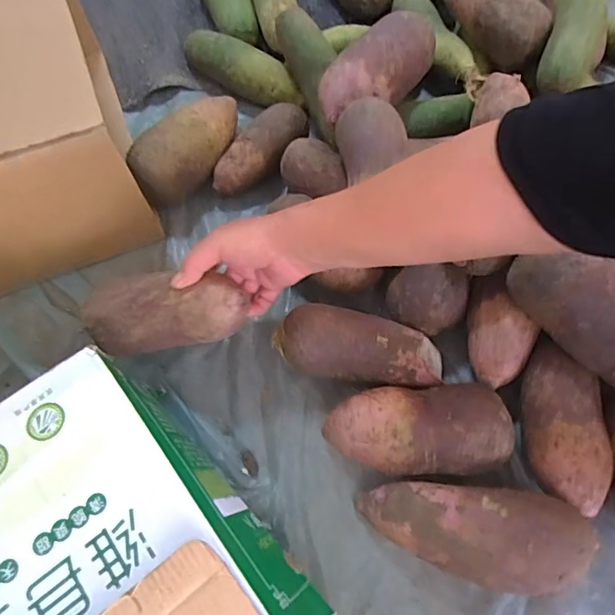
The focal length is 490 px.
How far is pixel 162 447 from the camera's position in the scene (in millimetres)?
343

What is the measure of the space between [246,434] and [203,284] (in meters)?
0.15

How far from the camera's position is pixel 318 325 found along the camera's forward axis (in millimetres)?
437

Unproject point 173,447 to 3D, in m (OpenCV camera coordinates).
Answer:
(-0.095, 0.100, 0.352)

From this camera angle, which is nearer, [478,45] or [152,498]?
[152,498]

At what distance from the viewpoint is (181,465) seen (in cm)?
34.0

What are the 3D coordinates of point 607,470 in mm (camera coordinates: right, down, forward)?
(241, 131, 397)

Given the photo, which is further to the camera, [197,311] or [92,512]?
[197,311]

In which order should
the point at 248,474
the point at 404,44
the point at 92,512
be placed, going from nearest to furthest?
the point at 92,512 → the point at 248,474 → the point at 404,44

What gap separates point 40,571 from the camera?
0.31 meters

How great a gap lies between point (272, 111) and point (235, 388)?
1.043 ft

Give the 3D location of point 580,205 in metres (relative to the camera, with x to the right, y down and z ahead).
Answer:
(0.132, -0.049, 0.240)

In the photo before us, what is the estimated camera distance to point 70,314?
0.55m

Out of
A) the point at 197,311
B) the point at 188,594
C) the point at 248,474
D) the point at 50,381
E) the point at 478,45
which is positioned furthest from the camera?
the point at 478,45

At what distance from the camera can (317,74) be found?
58.3cm

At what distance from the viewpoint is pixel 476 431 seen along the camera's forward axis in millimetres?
396

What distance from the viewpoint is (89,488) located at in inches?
13.00

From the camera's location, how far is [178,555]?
0.955 ft

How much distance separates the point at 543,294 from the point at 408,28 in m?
0.34

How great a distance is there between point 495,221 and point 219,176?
0.36 m

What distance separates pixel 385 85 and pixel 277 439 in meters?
0.39

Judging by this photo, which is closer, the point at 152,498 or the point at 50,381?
the point at 152,498

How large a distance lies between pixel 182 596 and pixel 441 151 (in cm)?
30.4
